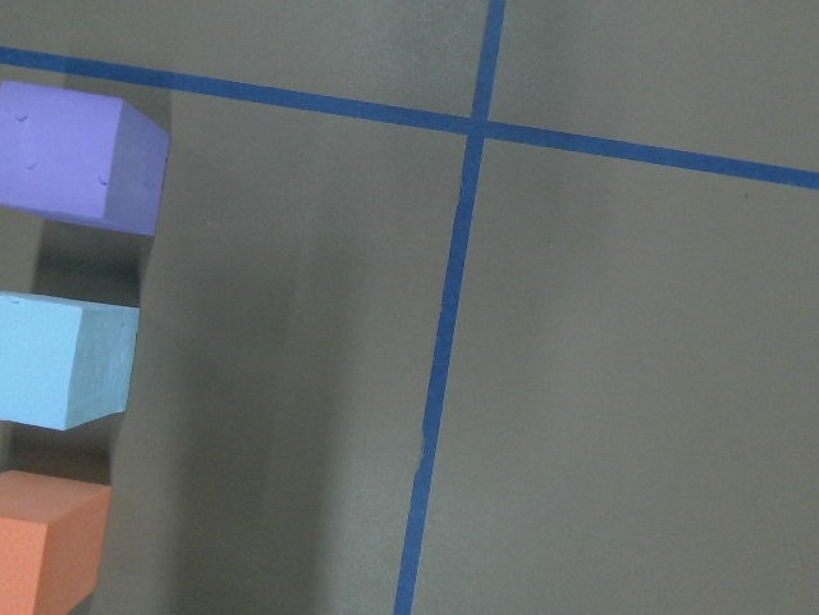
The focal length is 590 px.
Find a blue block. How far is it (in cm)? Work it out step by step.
Position in the image: (67, 351)
Edges: (54, 429), (70, 300)
Span in pixels = √((70 - 54)² + (429 - 300)²) = 130 px
True span ≈ 6.0 cm
Distance = focal length × true span / span in pixels = 590 × 6.0 / 130 = 27.2 cm
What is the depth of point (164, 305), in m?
0.346
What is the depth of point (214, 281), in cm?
34.7
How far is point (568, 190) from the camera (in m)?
0.352
